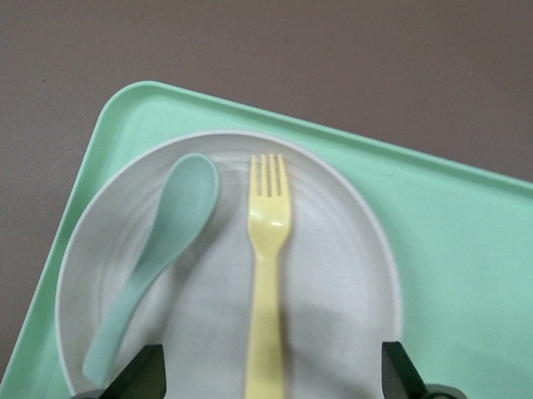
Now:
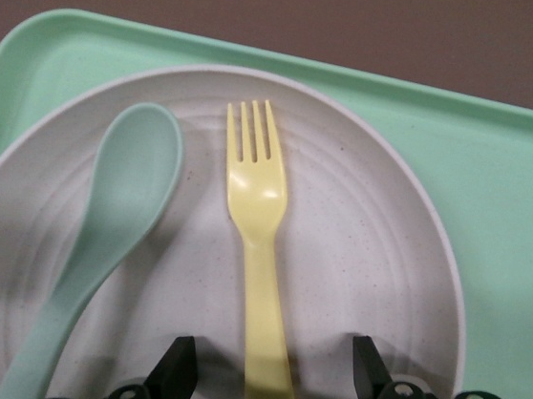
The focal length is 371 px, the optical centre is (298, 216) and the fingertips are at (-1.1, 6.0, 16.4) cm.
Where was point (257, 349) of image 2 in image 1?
[259, 331]
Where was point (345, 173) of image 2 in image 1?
[333, 210]
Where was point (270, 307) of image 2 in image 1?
[271, 303]
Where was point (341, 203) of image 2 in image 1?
[329, 232]
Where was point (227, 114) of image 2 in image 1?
[251, 161]
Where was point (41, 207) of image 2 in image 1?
[125, 218]
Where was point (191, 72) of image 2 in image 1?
[227, 134]
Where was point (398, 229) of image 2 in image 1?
[367, 256]
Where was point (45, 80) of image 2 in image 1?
[131, 127]
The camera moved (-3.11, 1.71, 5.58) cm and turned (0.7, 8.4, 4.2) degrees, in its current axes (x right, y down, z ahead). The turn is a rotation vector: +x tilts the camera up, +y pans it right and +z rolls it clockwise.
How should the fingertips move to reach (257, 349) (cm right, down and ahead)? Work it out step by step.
Same point in image 1: (259, 331)
Lens distortion: small
With the camera's turn undone = (259, 331) rotated by (-0.7, -8.4, -4.2) degrees = (212, 344)
Parallax in x = 212 - 257 = -45 px
Pixels from centre = 212 - 298 = -86 px
Depth = (focal length * move right - pixels from centre * move ahead) / parallax = (371 * (-3.11) - (-86) * 5.58) / (-45) = (-1153.81 - (-479.88)) / (-45) = -673.93 / (-45) = 15.0 cm
Right of the camera = (x - centre x) * depth / focal length = (257 - 298) * 15.0 / 371 = -1.7 cm
Down from the camera = (y - centre y) * depth / focal length = (349 - 216) * 15.0 / 371 = 5.4 cm
Offset = (right, down, depth) - fingertips = (-1.7, 5.4, 15.0) - (-1.1, 6.0, 16.4) = (-0.6, -0.6, -1.4) cm
Would closing now pinch that exact spot? yes
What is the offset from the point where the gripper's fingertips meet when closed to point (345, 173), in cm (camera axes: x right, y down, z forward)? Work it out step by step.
Same point in image 1: (333, 210)
Lens distortion: small
With the camera's turn undone = (333, 210) rotated by (-0.7, -8.4, -4.2) degrees = (278, 214)
Parallax in x = 278 - 345 = -67 px
Pixels from centre = 278 - 298 = -20 px
Depth = (focal length * move right - pixels from centre * move ahead) / parallax = (371 * (-3.11) - (-20) * 5.58) / (-67) = (-1153.81 - (-111.6)) / (-67) = -1042.21 / (-67) = 15.6 cm
Right of the camera = (x - centre x) * depth / focal length = (345 - 298) * 15.6 / 371 = 2.0 cm
Down from the camera = (y - centre y) * depth / focal length = (173 - 216) * 15.6 / 371 = -1.8 cm
Offset = (right, down, depth) - fingertips = (2.0, -1.8, 15.6) - (-1.1, 6.0, 16.4) = (3.1, -7.8, -0.8) cm
Would closing now pinch that exact spot? no
